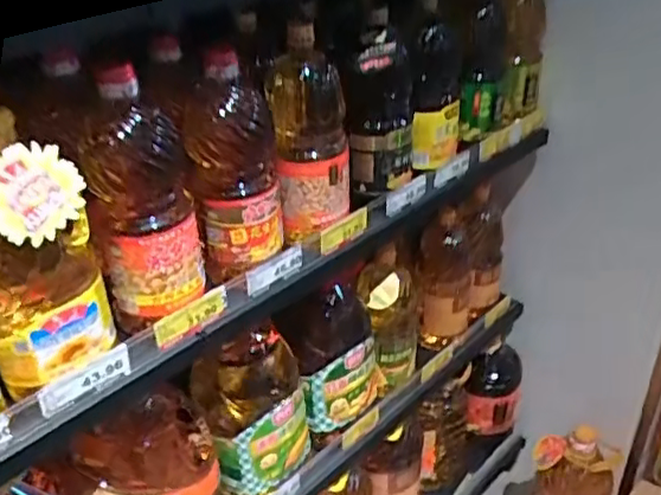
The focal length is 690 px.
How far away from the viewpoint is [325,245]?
0.929m

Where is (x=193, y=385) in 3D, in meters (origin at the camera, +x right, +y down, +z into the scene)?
(-0.187, 0.188, 0.939)

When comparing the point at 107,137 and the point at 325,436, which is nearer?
the point at 107,137

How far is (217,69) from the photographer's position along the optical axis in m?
0.731

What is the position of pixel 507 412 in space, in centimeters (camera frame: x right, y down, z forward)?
(40.0, 37.3, 155.6)

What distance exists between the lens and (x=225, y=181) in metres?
0.795

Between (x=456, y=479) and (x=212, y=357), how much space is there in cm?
79.7

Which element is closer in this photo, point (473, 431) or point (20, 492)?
point (20, 492)

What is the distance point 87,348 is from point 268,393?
0.410 metres

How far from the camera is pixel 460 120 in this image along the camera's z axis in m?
1.107

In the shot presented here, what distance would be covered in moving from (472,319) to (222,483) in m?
0.611

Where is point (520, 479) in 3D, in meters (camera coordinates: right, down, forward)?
(0.461, 0.561, 1.669)

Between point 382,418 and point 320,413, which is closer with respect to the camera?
point 320,413

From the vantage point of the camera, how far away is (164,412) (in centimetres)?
90.2

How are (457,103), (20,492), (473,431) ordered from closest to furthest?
1. (20,492)
2. (457,103)
3. (473,431)

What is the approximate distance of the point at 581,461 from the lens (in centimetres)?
137.1

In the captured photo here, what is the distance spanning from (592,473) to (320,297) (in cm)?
70.4

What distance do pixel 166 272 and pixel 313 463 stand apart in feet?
1.679

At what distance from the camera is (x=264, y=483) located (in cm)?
103.0

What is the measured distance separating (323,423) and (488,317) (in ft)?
1.542

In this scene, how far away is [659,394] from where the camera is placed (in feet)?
4.625

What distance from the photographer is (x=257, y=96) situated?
0.768 metres

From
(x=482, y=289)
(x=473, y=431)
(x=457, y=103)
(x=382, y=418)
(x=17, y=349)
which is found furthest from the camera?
(x=473, y=431)
